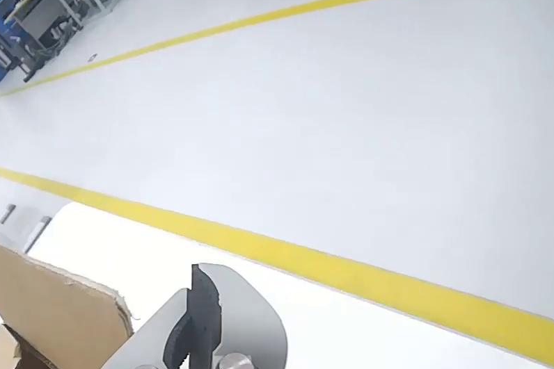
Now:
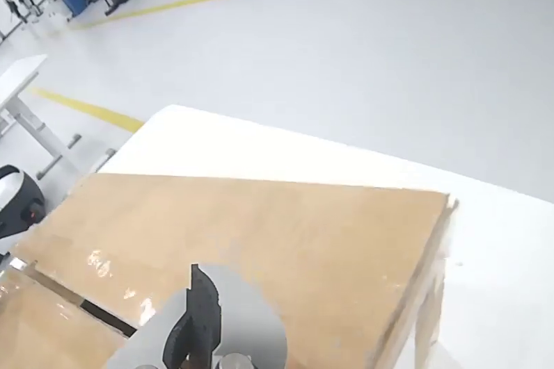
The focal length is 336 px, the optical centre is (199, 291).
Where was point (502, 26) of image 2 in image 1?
[372, 59]
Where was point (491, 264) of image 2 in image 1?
[301, 356]
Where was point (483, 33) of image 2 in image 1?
[356, 67]
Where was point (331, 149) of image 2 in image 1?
[192, 252]
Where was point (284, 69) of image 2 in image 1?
[193, 122]
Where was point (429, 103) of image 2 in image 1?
[319, 140]
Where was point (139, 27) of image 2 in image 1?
[58, 90]
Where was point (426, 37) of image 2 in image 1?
[309, 78]
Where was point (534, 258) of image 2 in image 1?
[331, 347]
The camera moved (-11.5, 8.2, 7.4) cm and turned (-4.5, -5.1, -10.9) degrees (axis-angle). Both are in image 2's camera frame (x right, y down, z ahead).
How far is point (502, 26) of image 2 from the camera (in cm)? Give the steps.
Match in image 1: (372, 59)
Lens distortion: too large to triangulate
Estimated depth ≈ 109.4 cm
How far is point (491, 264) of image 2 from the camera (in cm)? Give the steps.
Match in image 1: (301, 356)
Lens distortion: too large to triangulate
Estimated depth ≈ 25.7 cm
